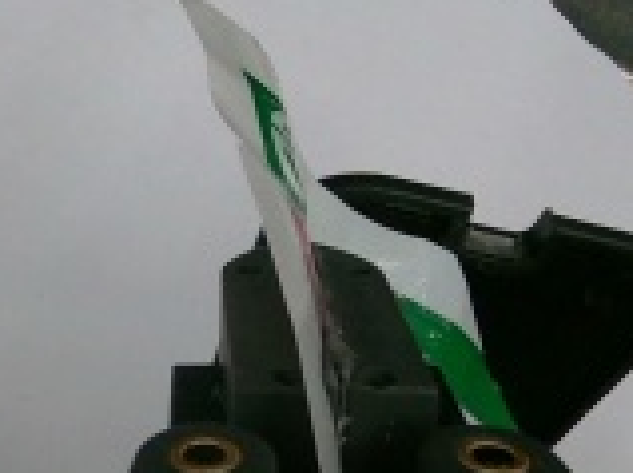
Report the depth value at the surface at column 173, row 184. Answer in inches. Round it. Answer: Roughly 12 in
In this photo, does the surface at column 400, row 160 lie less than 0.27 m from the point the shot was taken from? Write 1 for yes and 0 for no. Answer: 0
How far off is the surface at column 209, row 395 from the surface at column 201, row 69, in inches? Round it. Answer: Roughly 10 in
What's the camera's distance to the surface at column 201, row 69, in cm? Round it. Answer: Roughly 34 cm
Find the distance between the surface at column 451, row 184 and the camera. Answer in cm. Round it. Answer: Roughly 35 cm
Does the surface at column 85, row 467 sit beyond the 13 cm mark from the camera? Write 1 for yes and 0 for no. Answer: 1
